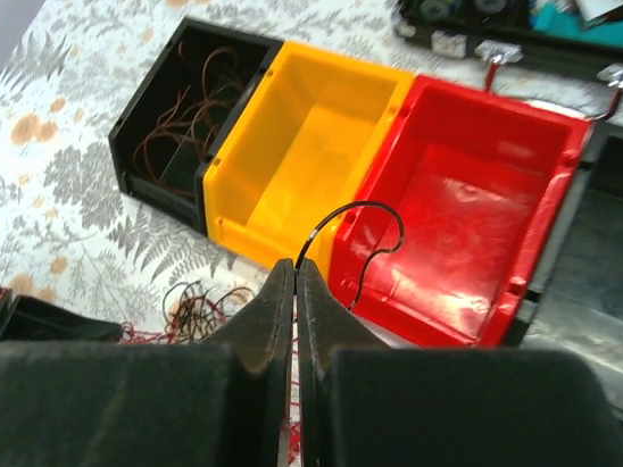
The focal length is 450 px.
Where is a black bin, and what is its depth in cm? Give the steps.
Pixel: (159, 171)
Endpoints: (149, 204), (220, 28)
Size in pixels = √((220 − 149)² + (204 − 28)²) = 190 px
Physical size ≈ 17.7 cm
Distance from the camera = focal length × physical size ÷ size in pixels = 450 × 17.7 ÷ 190 = 41.9 cm
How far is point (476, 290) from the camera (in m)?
0.34
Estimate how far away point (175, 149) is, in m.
0.47
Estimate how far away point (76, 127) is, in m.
0.54
